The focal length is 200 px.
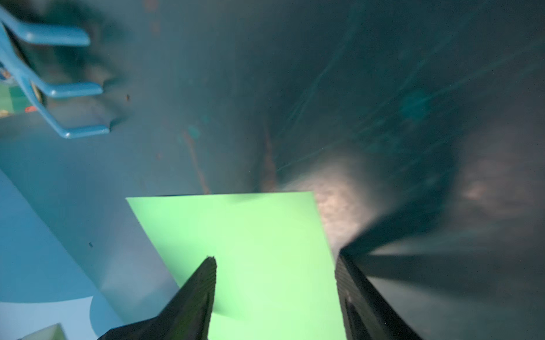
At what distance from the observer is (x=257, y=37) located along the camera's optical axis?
0.06 m

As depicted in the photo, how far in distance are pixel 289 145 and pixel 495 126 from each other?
0.188ft

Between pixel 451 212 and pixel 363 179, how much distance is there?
0.03m

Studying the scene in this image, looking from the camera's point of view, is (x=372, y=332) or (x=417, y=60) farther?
(x=372, y=332)

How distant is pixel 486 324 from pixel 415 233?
0.142 feet

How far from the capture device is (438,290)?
0.256 feet

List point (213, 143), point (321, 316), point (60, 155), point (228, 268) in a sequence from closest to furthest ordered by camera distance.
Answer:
point (213, 143) → point (321, 316) → point (228, 268) → point (60, 155)

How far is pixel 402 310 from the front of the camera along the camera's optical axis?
0.09 m

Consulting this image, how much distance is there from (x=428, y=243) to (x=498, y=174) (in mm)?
30

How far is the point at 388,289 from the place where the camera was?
0.294 ft

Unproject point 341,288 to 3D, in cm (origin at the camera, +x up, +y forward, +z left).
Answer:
(-5.1, 9.5, -3.2)

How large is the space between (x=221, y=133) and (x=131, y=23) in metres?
0.06

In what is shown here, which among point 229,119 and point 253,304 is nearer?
point 229,119

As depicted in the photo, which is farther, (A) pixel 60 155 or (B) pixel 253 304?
(A) pixel 60 155

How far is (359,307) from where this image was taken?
80 millimetres

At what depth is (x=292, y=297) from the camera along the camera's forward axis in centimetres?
13.0

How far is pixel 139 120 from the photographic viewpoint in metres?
0.12

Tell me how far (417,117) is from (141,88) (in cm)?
12.5

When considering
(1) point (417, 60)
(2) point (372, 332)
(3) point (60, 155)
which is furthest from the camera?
(3) point (60, 155)

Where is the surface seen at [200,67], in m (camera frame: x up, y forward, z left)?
(0.041, 0.080, 0.030)

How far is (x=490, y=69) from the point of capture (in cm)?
4.3

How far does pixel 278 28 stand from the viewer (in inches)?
2.34

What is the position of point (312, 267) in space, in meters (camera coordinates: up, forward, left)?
(-0.048, 0.107, -0.021)
